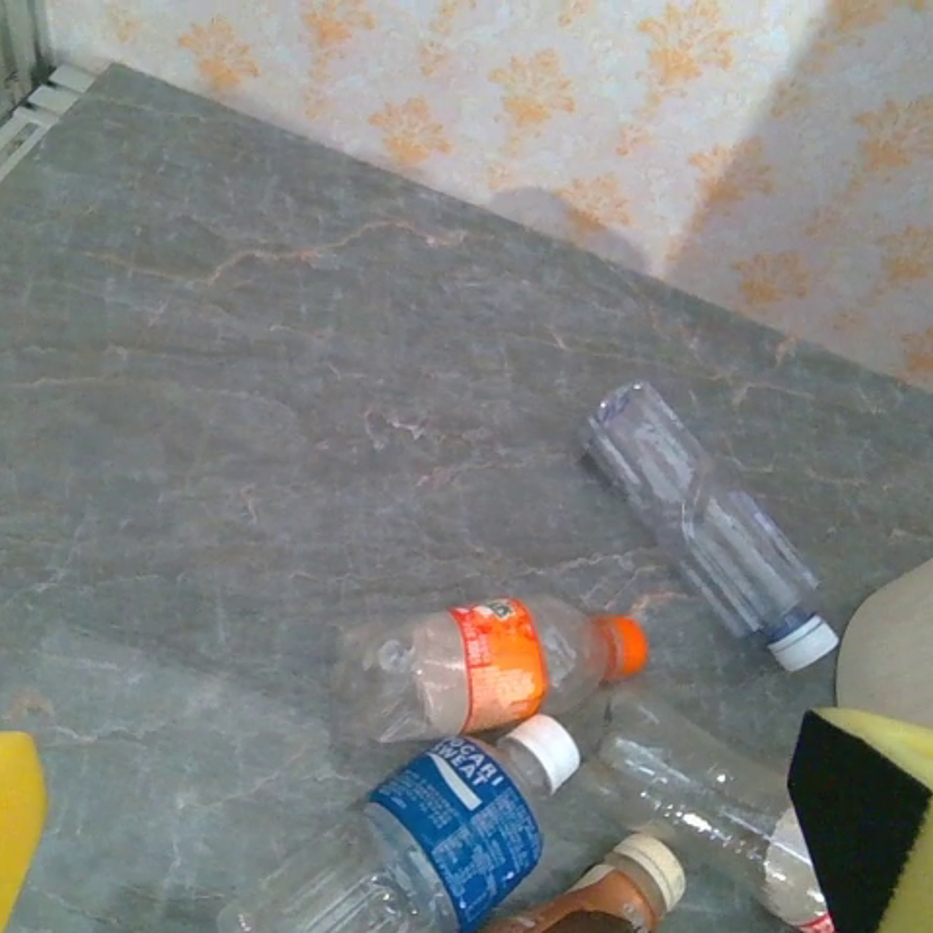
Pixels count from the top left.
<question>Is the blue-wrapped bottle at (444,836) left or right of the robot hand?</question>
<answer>I'm going with right.</answer>
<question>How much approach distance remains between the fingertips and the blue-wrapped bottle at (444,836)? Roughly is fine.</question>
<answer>That'd be 0.13 m.</answer>
